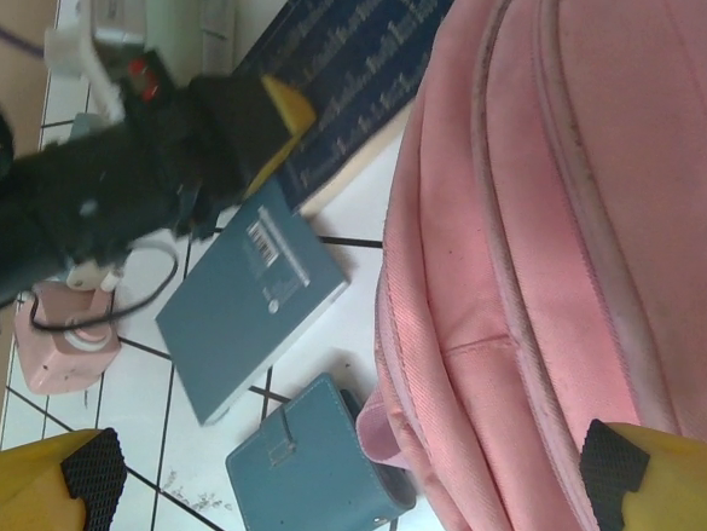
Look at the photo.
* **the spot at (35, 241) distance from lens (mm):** 199
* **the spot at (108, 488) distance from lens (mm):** 84
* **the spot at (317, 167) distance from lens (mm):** 275
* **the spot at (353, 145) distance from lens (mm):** 263
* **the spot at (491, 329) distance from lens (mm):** 151
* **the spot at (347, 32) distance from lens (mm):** 272
